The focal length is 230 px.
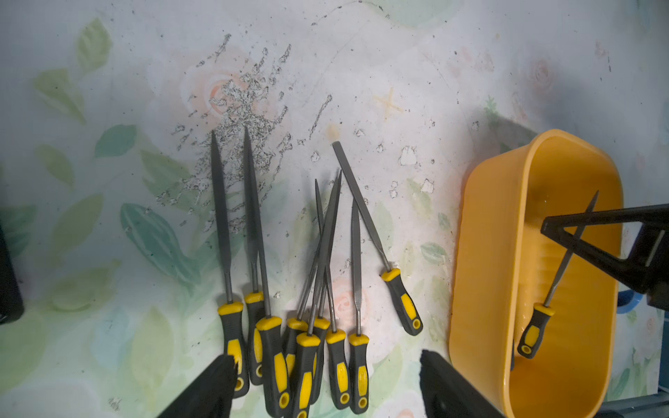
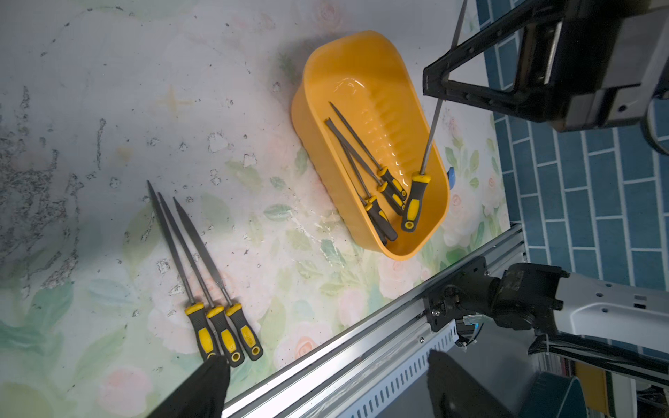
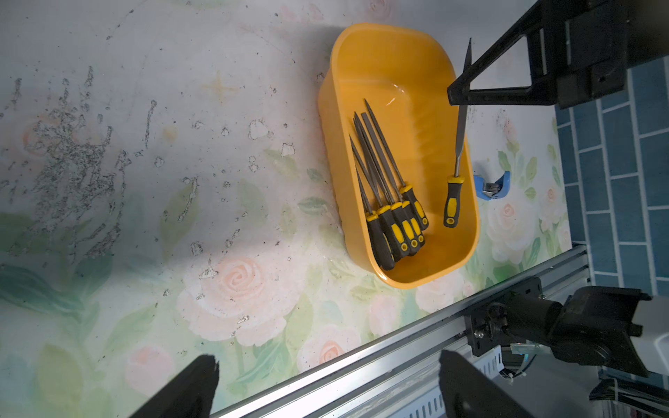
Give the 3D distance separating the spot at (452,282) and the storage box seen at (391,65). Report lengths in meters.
0.290
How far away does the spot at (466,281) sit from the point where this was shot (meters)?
0.362
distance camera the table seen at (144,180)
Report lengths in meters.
0.201
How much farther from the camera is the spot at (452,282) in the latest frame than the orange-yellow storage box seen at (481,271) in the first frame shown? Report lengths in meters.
0.141
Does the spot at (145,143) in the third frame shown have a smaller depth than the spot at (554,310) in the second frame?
Yes.
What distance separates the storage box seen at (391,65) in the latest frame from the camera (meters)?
0.274
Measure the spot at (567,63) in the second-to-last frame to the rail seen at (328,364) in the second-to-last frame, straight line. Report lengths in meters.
0.335
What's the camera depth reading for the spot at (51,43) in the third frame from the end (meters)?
0.134
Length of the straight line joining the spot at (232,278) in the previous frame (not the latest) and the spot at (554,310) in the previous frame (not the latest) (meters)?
0.398
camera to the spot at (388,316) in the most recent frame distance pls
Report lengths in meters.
0.301
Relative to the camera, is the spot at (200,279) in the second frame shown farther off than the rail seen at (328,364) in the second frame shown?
No.
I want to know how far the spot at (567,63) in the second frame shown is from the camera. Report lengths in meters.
0.122
